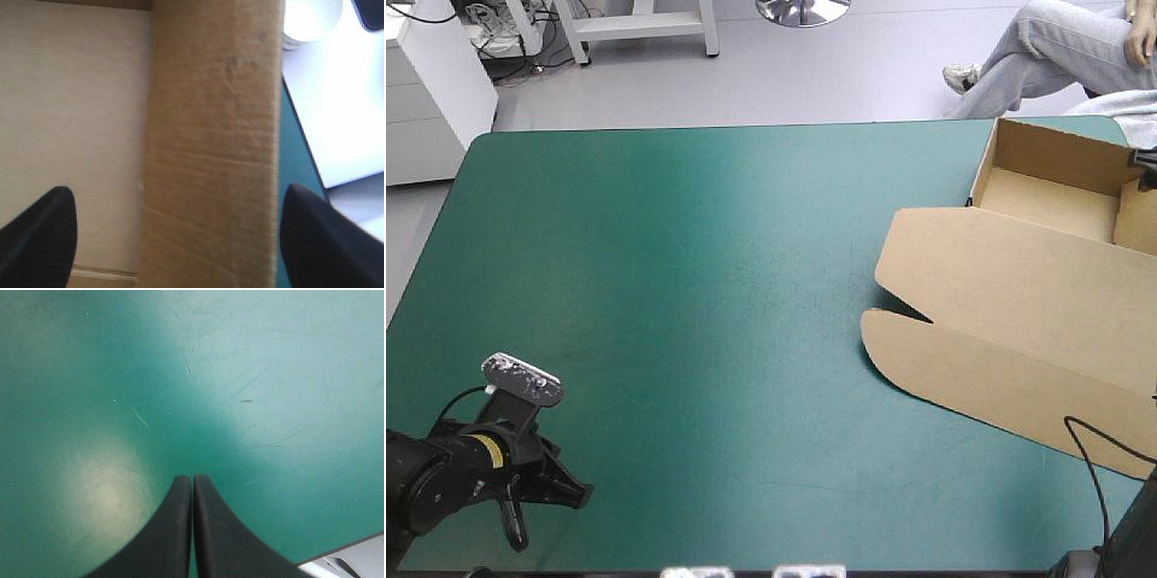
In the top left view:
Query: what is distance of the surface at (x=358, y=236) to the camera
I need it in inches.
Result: 3.6 inches
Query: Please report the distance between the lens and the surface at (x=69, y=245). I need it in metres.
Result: 0.115 metres
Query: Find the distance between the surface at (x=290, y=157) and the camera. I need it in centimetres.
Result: 26.2 centimetres
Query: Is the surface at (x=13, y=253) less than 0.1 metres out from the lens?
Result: Yes
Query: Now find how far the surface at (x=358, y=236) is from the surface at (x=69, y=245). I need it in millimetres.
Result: 76 millimetres
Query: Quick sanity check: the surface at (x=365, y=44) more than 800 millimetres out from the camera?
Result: No
